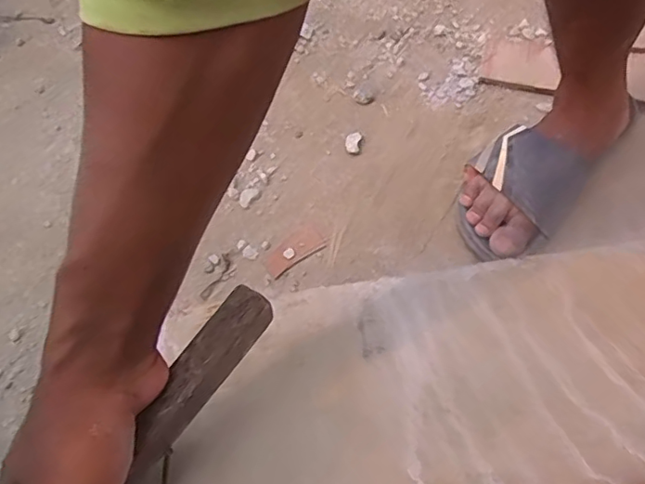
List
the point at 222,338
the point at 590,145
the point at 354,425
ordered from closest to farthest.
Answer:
1. the point at 222,338
2. the point at 354,425
3. the point at 590,145

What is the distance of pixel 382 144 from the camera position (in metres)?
0.693

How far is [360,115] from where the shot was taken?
0.711 meters

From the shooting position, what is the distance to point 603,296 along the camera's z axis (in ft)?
1.658

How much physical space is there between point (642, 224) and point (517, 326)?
0.943 feet

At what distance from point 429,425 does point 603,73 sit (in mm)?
383

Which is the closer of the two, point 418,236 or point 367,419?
point 367,419

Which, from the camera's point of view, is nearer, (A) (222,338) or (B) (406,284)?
(A) (222,338)

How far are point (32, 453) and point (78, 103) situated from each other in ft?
1.822

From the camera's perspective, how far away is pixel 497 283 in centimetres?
53.5

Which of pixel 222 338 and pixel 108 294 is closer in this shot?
pixel 108 294

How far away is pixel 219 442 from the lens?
0.383 metres

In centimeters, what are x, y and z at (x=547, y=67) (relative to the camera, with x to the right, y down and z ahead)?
(30.2, -23.4, 73.9)

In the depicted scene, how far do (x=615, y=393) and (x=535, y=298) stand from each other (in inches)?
4.89

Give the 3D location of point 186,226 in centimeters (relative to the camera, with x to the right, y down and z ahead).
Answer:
(-7.1, -0.8, 28.9)

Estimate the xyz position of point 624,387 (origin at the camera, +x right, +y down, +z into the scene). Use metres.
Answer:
(0.224, 0.108, 0.407)

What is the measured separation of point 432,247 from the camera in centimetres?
62.4

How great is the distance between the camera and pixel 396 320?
19.42 inches

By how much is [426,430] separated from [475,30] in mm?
611

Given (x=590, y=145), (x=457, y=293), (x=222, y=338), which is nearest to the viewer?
(x=222, y=338)

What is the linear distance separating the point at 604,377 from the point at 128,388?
0.341m

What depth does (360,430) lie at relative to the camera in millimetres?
381

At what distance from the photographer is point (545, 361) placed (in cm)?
43.6
